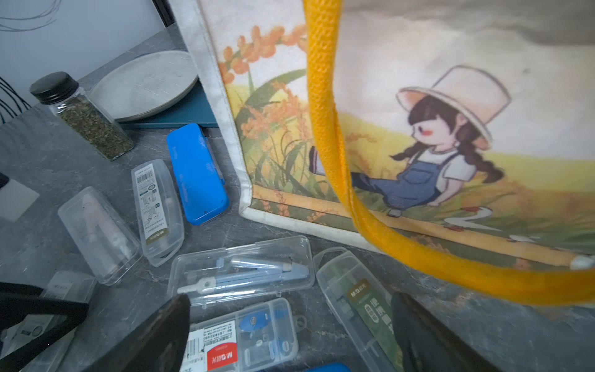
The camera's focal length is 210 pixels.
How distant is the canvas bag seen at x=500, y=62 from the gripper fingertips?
Looks like 12.9 cm.
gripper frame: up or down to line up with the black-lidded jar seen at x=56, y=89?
Move up.
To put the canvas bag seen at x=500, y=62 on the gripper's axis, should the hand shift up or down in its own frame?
It's up.
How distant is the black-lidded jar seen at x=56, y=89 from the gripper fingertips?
Looks like 34.4 cm.
